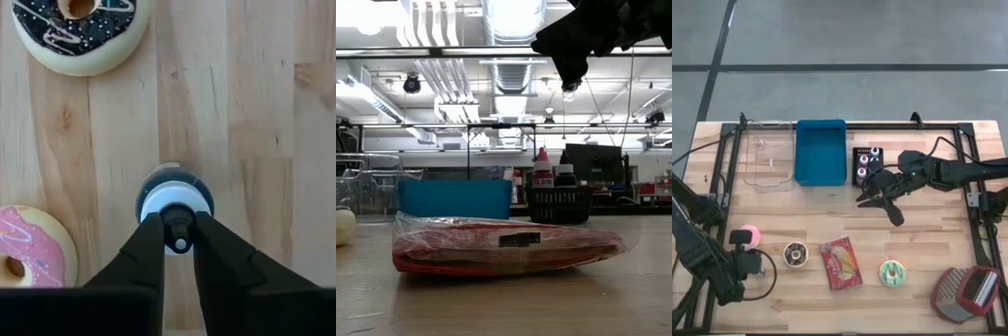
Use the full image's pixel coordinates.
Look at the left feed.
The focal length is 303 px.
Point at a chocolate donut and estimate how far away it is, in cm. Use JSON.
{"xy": [80, 28], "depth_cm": 16.9}
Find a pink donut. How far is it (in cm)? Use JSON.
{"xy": [9, 259], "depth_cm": 19.9}
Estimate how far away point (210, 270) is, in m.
0.08
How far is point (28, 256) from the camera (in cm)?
18.7
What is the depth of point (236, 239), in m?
0.08
